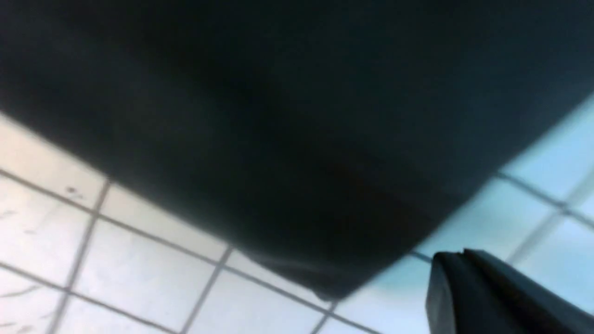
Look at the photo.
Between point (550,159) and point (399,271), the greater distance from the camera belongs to point (399,271).
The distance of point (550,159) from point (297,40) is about 0.09 metres.
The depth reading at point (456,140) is 0.13 metres.
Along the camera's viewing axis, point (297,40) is 0.12 metres out.
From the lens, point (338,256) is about 0.16 metres away.
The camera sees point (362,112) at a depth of 0.13 metres.
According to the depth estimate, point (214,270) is 0.16 metres from the camera.
